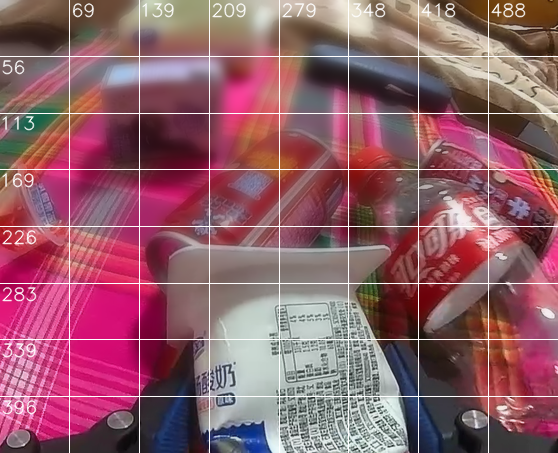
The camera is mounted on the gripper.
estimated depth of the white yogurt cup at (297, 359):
8.4 cm.
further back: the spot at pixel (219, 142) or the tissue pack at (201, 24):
The tissue pack at (201, 24).
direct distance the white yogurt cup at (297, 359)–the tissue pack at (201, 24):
30.1 cm.
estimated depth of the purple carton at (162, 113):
19.5 cm.
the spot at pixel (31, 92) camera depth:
26.3 cm.
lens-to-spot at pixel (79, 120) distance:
23.7 cm.
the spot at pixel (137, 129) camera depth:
19.7 cm.
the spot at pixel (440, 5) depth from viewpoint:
120.4 cm.
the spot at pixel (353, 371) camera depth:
8.5 cm.
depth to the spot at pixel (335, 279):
10.3 cm.
